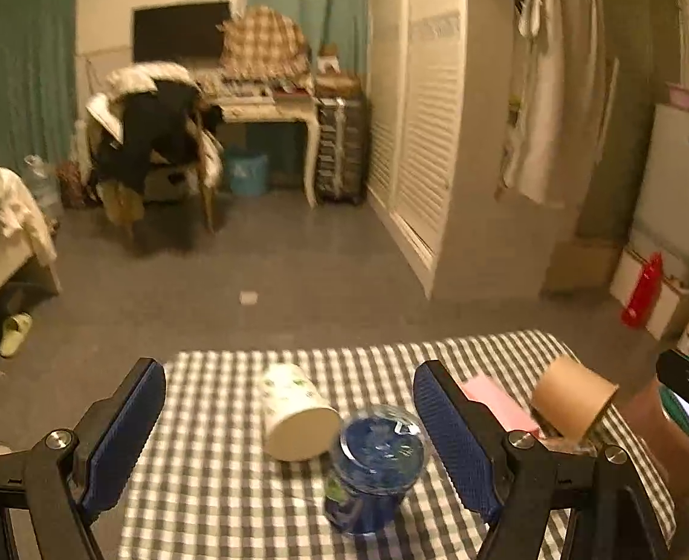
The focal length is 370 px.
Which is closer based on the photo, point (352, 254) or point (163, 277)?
point (163, 277)

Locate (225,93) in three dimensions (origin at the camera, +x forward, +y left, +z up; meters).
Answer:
(2.086, 0.735, 1.201)

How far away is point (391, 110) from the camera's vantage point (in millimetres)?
2015

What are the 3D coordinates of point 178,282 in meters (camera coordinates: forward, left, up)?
(1.503, 0.716, -0.016)

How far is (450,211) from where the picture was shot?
53.22 inches

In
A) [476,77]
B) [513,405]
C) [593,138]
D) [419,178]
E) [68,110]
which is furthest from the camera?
[68,110]

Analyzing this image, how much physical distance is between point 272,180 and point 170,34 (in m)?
1.37

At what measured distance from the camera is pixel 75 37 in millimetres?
1884

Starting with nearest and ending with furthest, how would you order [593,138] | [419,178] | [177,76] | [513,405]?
[513,405]
[593,138]
[177,76]
[419,178]

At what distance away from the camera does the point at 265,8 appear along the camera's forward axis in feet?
6.74

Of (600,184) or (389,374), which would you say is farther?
(600,184)

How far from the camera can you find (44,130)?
220.9 centimetres

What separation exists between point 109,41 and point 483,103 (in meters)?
2.66

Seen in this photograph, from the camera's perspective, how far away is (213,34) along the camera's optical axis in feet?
6.81

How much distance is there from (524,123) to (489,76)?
0.746 feet

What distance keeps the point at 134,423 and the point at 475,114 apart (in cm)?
136.0

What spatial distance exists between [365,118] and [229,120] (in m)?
0.98

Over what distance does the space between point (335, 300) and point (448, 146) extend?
78.8 cm

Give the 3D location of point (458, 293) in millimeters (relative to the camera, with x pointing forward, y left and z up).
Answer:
(1567, -497, -61)

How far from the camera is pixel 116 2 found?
1812 millimetres

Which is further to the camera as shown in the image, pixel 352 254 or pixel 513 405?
pixel 352 254

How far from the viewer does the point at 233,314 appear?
1362 mm

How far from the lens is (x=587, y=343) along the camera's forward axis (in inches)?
54.21
